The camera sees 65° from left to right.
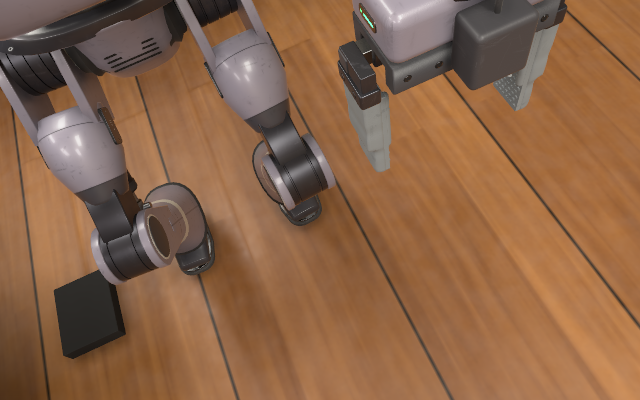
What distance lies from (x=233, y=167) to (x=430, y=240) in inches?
22.72

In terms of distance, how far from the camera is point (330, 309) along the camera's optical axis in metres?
1.178

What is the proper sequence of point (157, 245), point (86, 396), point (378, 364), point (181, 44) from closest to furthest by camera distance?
point (157, 245) < point (378, 364) < point (86, 396) < point (181, 44)

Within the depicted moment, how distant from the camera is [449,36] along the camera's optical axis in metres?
0.242

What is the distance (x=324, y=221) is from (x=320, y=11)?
76.5cm

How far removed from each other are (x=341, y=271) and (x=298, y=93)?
57.9cm

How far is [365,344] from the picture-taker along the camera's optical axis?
44.39 inches

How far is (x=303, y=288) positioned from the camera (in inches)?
47.76

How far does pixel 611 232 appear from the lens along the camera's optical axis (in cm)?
115.7

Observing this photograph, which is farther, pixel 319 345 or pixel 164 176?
pixel 164 176

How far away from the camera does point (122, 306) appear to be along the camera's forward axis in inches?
49.93

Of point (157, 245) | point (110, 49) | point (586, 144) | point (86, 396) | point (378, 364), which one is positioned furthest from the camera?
point (586, 144)

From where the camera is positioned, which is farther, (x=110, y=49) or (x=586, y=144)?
(x=586, y=144)

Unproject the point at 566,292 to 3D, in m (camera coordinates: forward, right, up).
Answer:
(1.110, 0.542, -0.203)

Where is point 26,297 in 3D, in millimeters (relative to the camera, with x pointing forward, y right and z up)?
(1325, -770, -256)

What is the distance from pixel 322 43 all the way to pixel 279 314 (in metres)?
0.862

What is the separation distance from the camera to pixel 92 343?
119.6cm

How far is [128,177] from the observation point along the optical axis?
3.177 ft

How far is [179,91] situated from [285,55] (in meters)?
0.352

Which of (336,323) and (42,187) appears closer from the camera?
(336,323)

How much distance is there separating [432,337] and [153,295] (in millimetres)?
687

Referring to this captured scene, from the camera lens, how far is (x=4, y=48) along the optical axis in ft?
2.364

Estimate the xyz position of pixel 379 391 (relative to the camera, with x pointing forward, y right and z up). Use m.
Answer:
(1.077, 0.127, -0.408)
